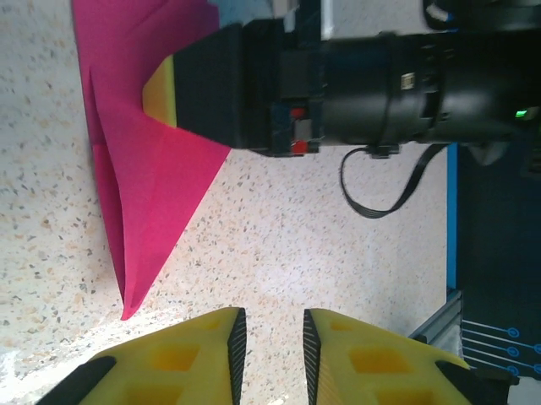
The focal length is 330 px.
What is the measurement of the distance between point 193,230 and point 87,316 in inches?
3.00

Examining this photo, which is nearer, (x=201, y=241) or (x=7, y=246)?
(x=7, y=246)

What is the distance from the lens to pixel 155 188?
0.19 m

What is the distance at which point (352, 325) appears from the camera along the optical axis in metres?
0.08

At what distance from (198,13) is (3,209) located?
162 millimetres

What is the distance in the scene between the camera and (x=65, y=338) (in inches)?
6.47

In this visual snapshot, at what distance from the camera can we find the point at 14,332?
0.15 metres

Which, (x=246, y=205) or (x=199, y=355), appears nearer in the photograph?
(x=199, y=355)

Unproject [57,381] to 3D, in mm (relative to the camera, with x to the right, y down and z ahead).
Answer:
(-106, 90, 162)

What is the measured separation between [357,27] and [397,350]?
1.221 feet

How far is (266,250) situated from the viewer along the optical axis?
265mm

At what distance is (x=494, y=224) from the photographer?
0.60 metres

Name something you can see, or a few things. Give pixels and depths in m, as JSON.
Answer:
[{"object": "paper plane", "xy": [153, 186], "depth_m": 0.193}]

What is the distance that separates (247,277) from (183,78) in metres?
0.15

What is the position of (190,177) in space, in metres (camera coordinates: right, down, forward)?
(-0.051, -0.016, 0.212)

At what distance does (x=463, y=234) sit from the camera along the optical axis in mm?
642

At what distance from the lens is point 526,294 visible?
0.58 m

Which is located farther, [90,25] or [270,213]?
[270,213]
